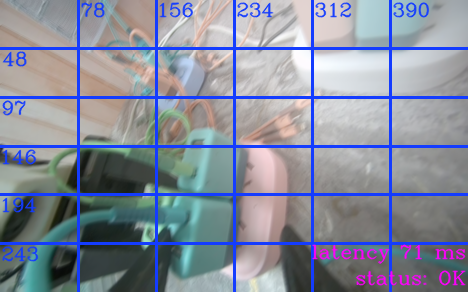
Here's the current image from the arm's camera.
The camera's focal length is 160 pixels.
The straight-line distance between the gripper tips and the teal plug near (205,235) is 9 mm.
